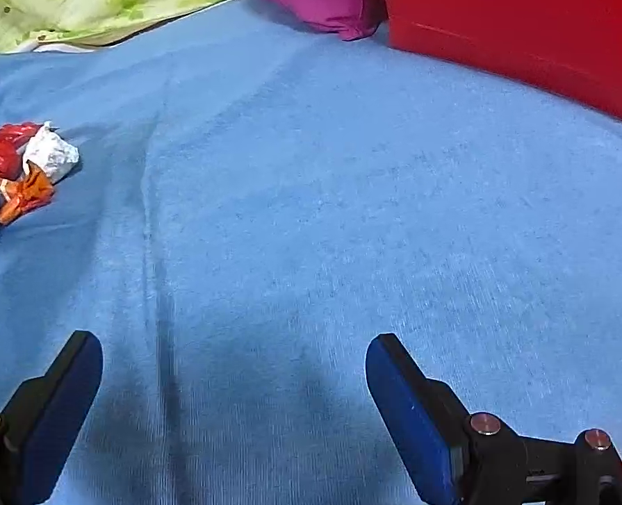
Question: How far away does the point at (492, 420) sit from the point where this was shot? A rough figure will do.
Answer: Approximately 0.08 metres

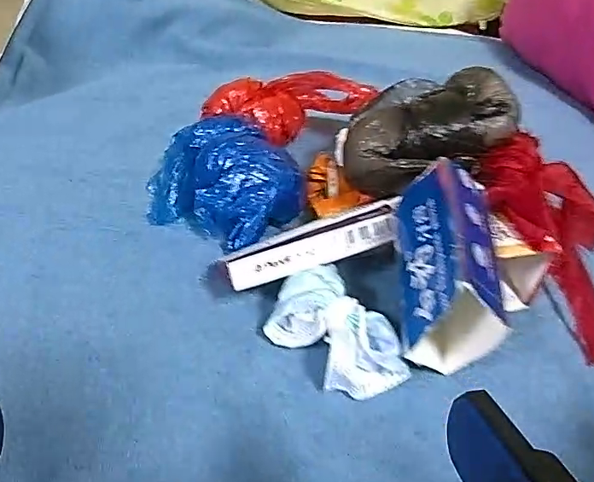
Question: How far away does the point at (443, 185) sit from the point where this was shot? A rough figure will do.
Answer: Approximately 0.25 metres

